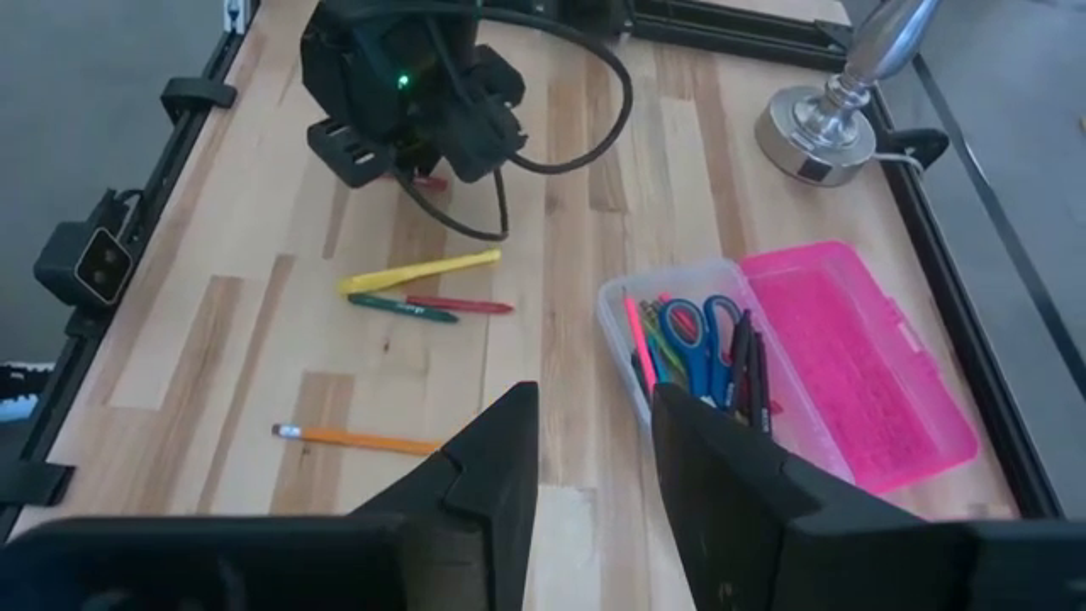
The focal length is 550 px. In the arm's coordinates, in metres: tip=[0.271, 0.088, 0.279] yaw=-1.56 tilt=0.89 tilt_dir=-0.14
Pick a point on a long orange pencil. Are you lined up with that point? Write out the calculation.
Long orange pencil: at (323, 435)
Where the gripper would land if lowered vertically: (479, 557)
Error right in the picture ≈ -0.114 m
Error up in the picture ≈ 0.076 m
Picture right, in the arm's axes = (cos(yaw), sin(yaw)) = (cos(-1.56), sin(-1.56)) = (0.011, -1.000)
Picture up, in the arm's axes = (-sin(yaw), cos(yaw)) = (1.000, 0.011)
Move = error right × picture right + error up × picture up = -0.114 × (0.011, -1.000) + 0.076 × (1.000, 0.011) = (0.075, 0.115) m
Target = tip + move = (0.271, 0.088) + (0.075, 0.115) = (0.346, 0.203) m
Length of the move = √(0.075² + 0.115²) = 0.137 m
Lined up (within 0.02 m)? 0.137 ≥ 0.02, so no
